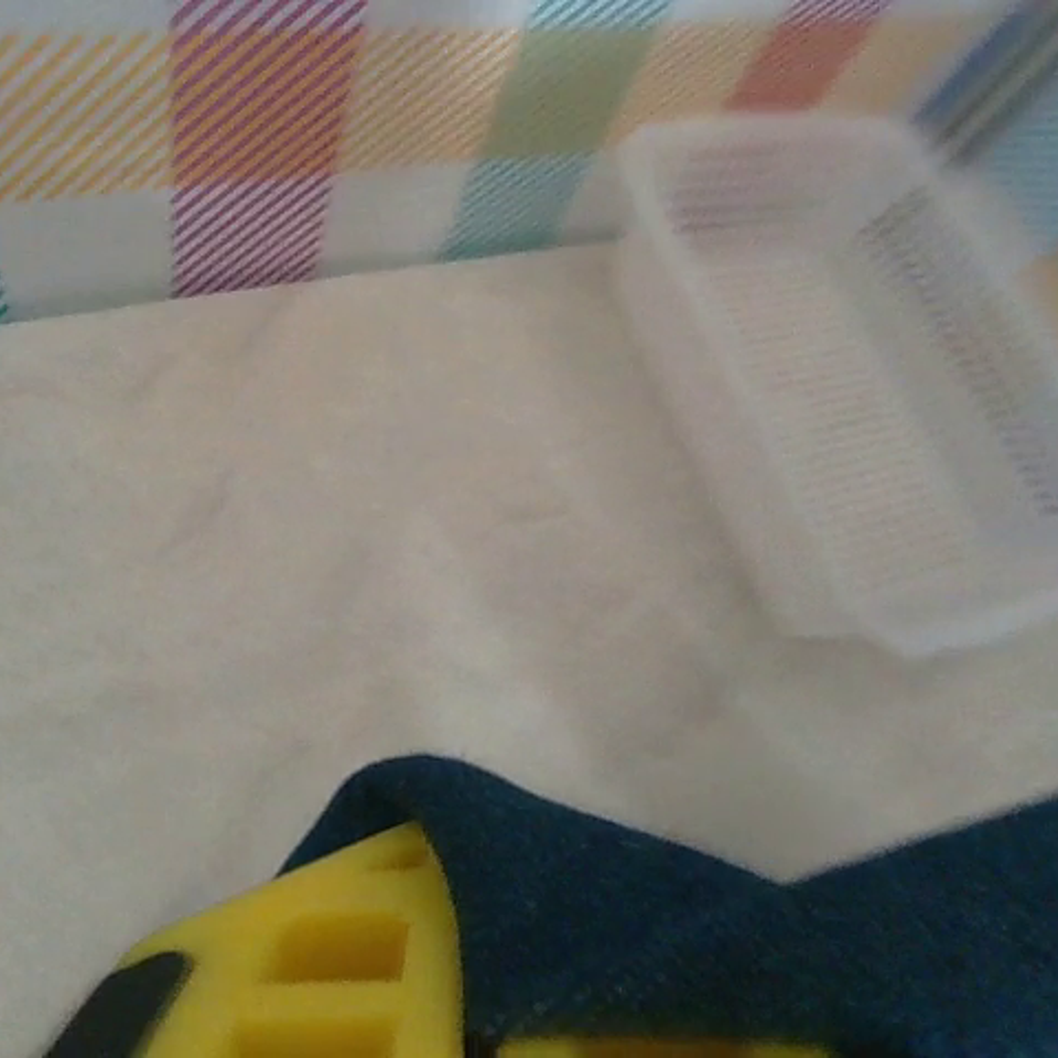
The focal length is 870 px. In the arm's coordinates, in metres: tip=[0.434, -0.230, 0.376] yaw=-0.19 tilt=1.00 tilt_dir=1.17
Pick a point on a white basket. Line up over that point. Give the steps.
White basket: at (726, 397)
Where the gripper would land: (235, 974)
Gap right in the picture ≈ 0.222 m
Gap up in the picture ≈ 0.282 m
Picture right, in the arm's axes = (cos(yaw), sin(yaw)) = (cos(-0.19), sin(-0.19)) = (0.982, -0.189)
Picture up, in the arm's axes = (-sin(yaw), cos(yaw)) = (0.189, 0.982)
Move = gap right × picture right + gap up × picture up = 0.222 × (0.982, -0.189) + 0.282 × (0.189, 0.982) = (0.271, 0.235) m
Goal = tip + move = (0.434, -0.230) + (0.271, 0.235) = (0.705, 0.005) m
Length of the move = √(0.271² + 0.235²) = 0.359 m
Lined up already (within 0.02 m)? 0.359 ≥ 0.02, so no
